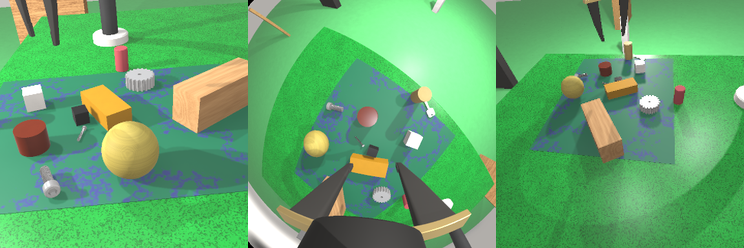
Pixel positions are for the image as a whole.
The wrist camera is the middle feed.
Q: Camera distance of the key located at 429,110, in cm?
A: Depth: 24.2 cm.
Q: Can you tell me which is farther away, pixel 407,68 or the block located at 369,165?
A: Pixel 407,68 lies farther out.
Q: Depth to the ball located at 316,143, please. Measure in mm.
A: 219 mm, roughly.
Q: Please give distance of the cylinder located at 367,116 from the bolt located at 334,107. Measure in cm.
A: Best guess: 8.8 cm.
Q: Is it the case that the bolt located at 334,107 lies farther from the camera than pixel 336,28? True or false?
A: false
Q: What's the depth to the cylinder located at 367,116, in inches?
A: The depth is 9.0 in.
